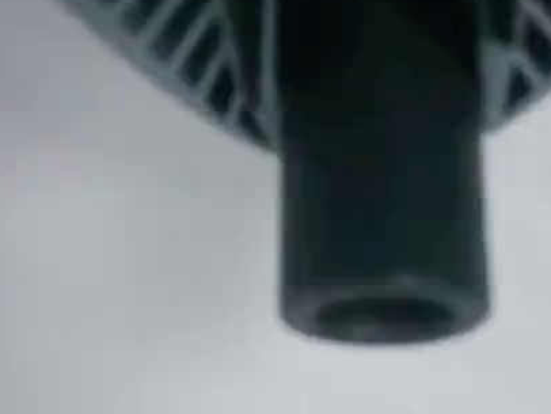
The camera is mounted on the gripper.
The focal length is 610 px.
Is the white sheet at (x=50, y=391) nearer the camera than the surface at (x=101, y=164), or is it the reverse?
The white sheet at (x=50, y=391)
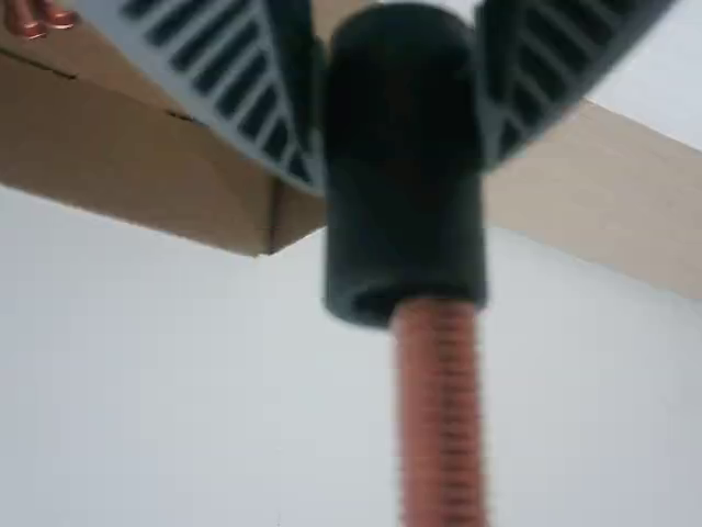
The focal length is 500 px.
Is the surface at (x=275, y=294) nearer the camera than the black sleeve at (x=404, y=164), or is it the reverse?
The black sleeve at (x=404, y=164)
